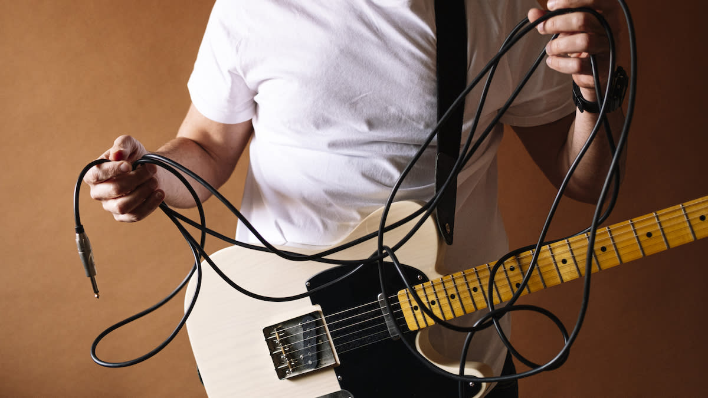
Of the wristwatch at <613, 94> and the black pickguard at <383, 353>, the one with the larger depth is the black pickguard.
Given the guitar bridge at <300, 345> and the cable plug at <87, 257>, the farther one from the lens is the guitar bridge.
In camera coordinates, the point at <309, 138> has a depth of 34.8 inches.
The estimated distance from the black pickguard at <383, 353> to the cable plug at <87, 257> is 16.1 inches.
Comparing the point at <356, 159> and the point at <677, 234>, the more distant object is the point at <356, 159>.
